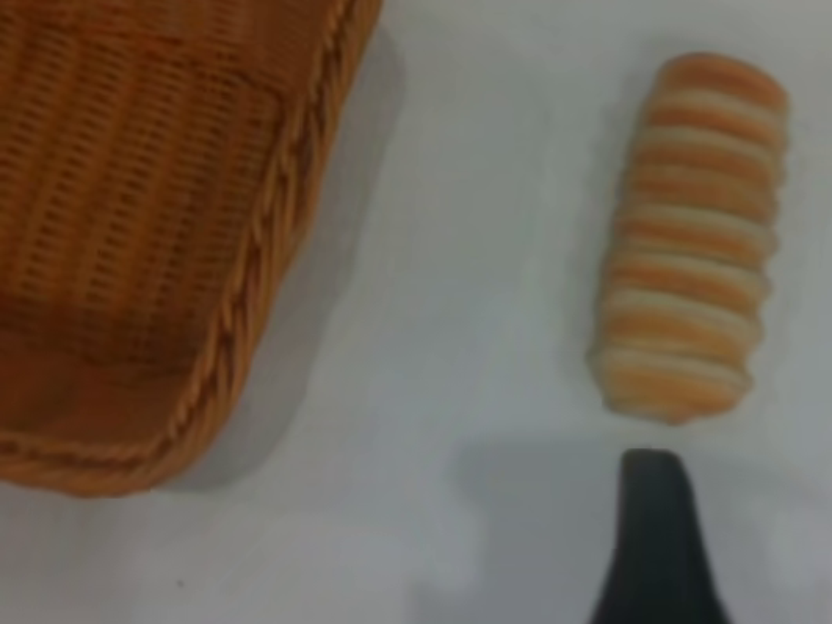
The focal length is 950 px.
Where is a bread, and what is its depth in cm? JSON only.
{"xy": [683, 292], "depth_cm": 34.6}
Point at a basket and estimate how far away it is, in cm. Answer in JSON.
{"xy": [185, 33], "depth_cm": 38.1}
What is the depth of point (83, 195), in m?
0.374
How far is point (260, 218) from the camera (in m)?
0.287
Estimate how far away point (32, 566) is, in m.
0.344
